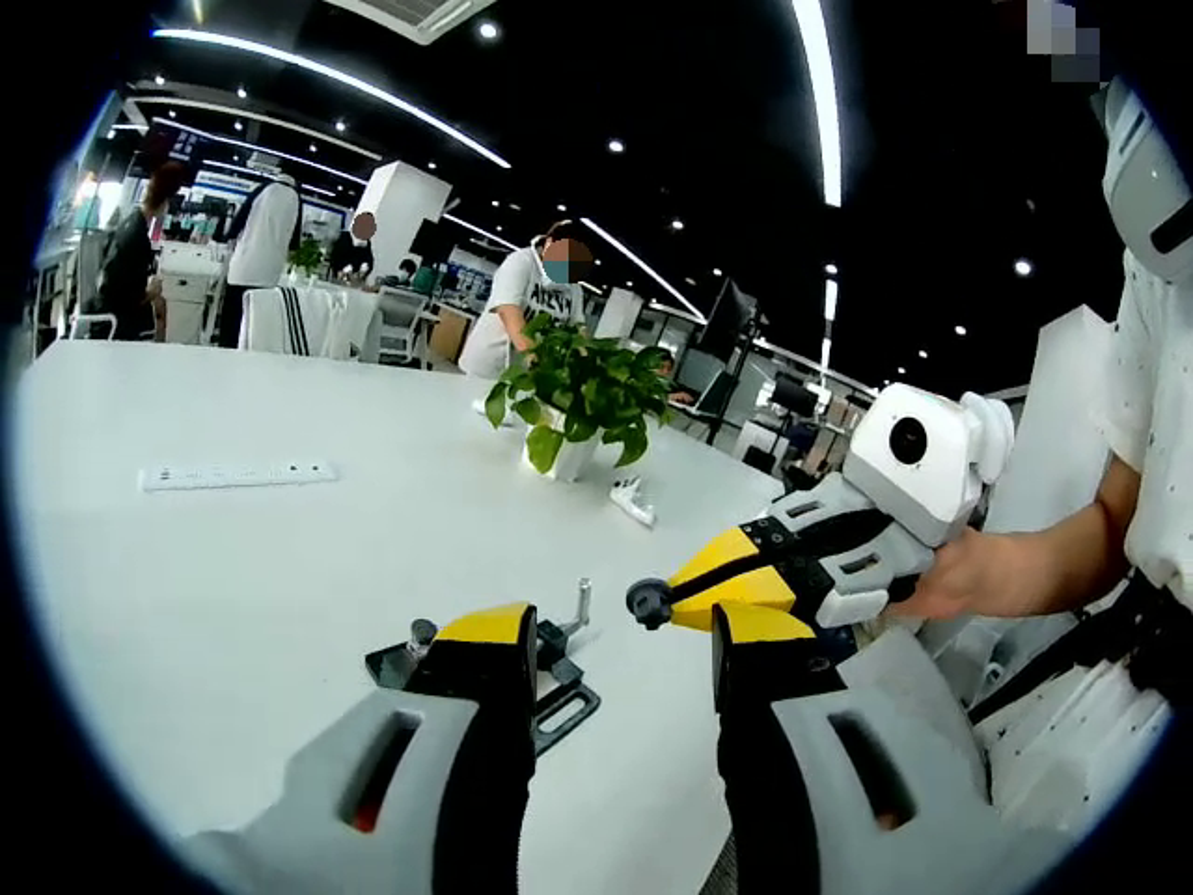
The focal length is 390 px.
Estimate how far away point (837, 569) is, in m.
0.144
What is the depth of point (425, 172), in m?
4.401
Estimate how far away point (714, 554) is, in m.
0.161
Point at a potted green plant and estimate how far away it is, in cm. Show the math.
Location: (582, 390)
Edge pixels: (554, 476), (596, 340)
Apparent size = sqrt((596 - 554)^2 + (476 - 340)^2) = 142 px
True size: about 26.2 cm
Depth = focal length * true size / apparent size = 390 * 26.2 / 142 = 72.0 cm
